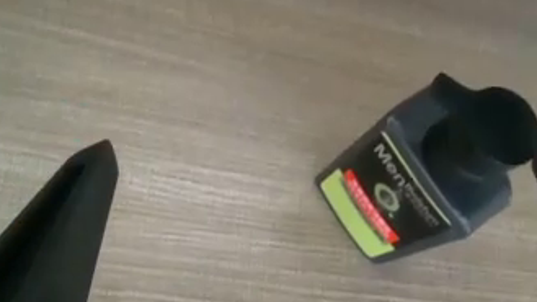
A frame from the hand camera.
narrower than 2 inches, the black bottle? no
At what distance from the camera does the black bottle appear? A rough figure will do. 9 inches
